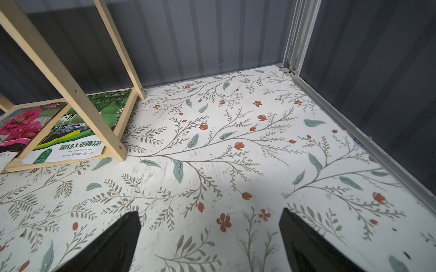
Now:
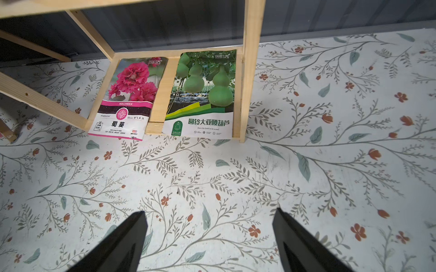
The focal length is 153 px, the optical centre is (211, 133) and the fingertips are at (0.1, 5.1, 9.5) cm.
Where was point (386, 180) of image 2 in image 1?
[248, 164]
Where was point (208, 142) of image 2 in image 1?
[85, 169]
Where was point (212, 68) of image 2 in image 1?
[104, 102]
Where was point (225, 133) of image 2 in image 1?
[97, 151]
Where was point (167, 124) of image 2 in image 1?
[33, 153]
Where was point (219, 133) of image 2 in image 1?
[90, 152]
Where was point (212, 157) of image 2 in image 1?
[85, 182]
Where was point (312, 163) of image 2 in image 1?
[186, 165]
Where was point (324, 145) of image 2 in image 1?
[199, 148]
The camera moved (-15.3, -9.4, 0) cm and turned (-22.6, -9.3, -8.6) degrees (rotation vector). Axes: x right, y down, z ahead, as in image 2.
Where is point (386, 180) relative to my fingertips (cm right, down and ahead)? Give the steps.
Match in image 1: (248, 164)
Lens distortion: small
With the camera's turn undone = (248, 164) rotated by (22.6, 9.3, 8.6) degrees = (275, 110)
Disparity in x = 275 - 386 = -111 px
Pixels from centre = 275 - 211 = 64 px
Depth = (focal length * move right - pixels from centre * move ahead) / disparity = (153 * (-15.3) - 64 * 0) / (-111) = (-2340.9 - 0) / (-111) = -2340.9 / (-111) = 21.1 cm
Right of the camera ~ 24.2 cm
Down from the camera ~ 6.1 cm
From the fingertips = (right, down, depth) - fingertips = (24.2, 6.1, 21.1) - (0.1, 5.1, 9.5) = (24.1, 1.0, 11.6) cm
Between the fingers? no
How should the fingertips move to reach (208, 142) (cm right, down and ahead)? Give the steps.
Match in image 1: (85, 169)
Lens distortion: small
With the camera's turn undone = (85, 169) rotated by (22.6, 9.3, 8.6) degrees = (122, 92)
Disparity in x = 122 - 208 = -86 px
Pixels from centre = 122 - 211 = -89 px
Depth = (focal length * move right - pixels from centre * move ahead) / disparity = (153 * (-15.3) - (-89) * 0) / (-86) = (-2340.9 - 0) / (-86) = -2340.9 / (-86) = 27.2 cm
Right of the camera = (x - centre x) * depth / focal length = (208 - 211) * 27.2 / 153 = -0.5 cm
Down from the camera = (y - centre y) * depth / focal length = (142 - 133) * 27.2 / 153 = 1.6 cm
From the fingertips = (right, down, depth) - fingertips = (-0.5, 1.6, 27.2) - (0.1, 5.1, 9.5) = (-0.6, -3.5, 17.7) cm
Between the fingers? no
